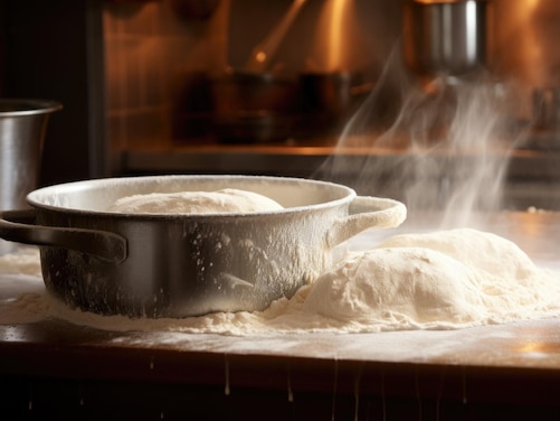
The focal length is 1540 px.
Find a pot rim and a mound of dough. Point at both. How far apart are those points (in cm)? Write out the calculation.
Pot rim: pixel (170, 179), depth: about 153.0 cm
Mound of dough: pixel (438, 284), depth: about 135.8 cm
Offset in the image plane: about 27.3 cm
Depth offset = 153.0 - 135.8 = 17.2 cm
Total distance = sqrt(offset in the image plane^2 + depth offset^2) = sqrt(27.3^2 + 17.2^2) = 32.3 cm
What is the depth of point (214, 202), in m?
1.405
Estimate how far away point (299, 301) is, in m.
1.379
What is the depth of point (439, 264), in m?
1.374
